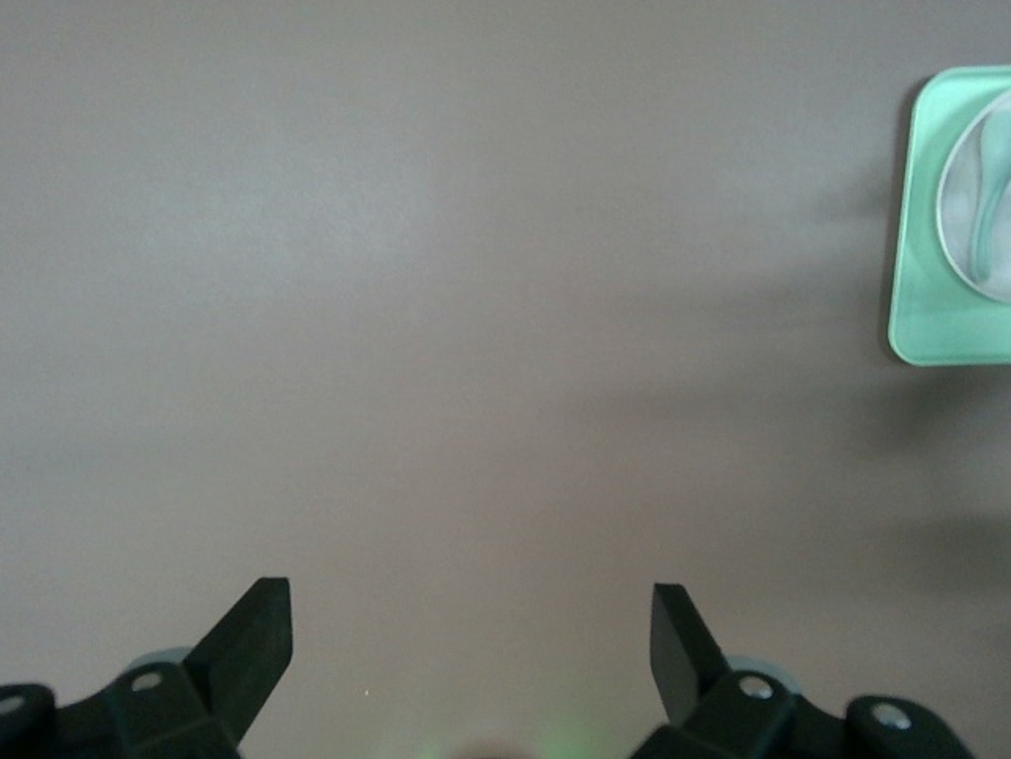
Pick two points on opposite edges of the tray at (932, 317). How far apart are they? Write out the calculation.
Physical span ~ 26.7 cm
Edges: (949, 70), (949, 364)
Apparent span = 364 - 70 = 294 px
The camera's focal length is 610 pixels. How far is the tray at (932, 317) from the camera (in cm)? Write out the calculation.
Depth = focal length * physical span / apparent span = 610 * 26.7 / 294 = 55.4 cm
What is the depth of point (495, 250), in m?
0.583
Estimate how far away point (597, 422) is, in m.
0.617
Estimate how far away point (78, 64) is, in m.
0.553
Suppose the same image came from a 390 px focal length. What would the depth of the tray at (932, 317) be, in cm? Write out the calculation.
Depth = focal length * physical span / apparent span = 390 * 26.7 / 294 = 35.4 cm
